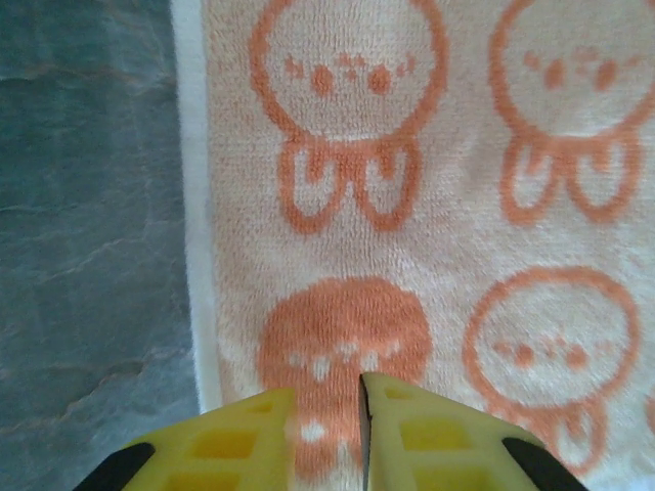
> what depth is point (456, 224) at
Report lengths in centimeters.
about 11.7 cm
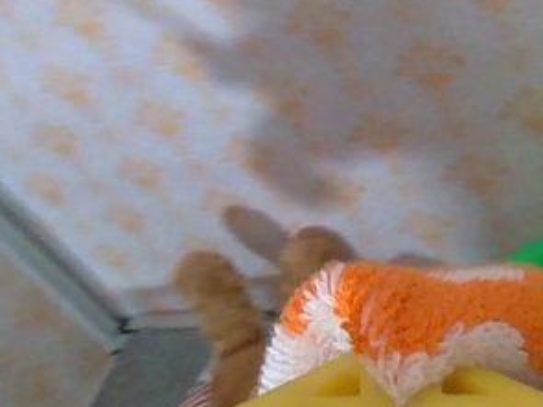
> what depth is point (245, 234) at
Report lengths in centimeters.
about 82.1 cm
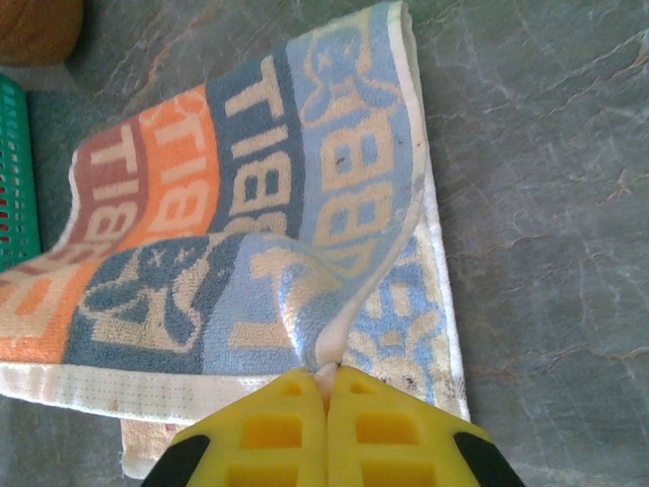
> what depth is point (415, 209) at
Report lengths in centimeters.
about 18.0 cm
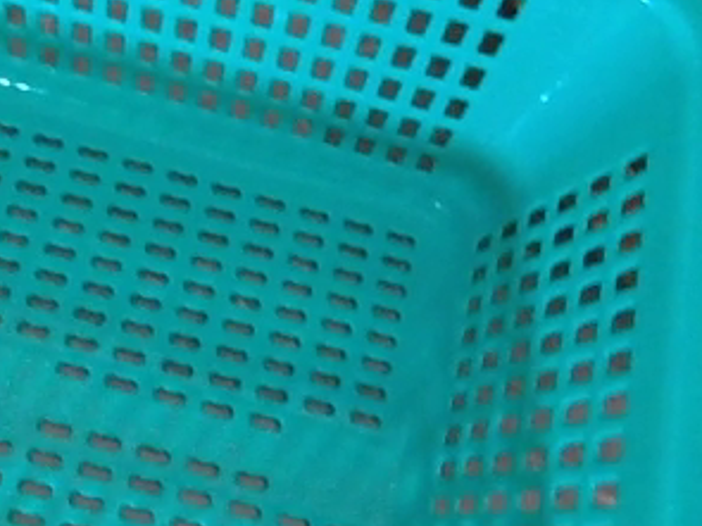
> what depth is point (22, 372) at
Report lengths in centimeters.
about 27.4 cm
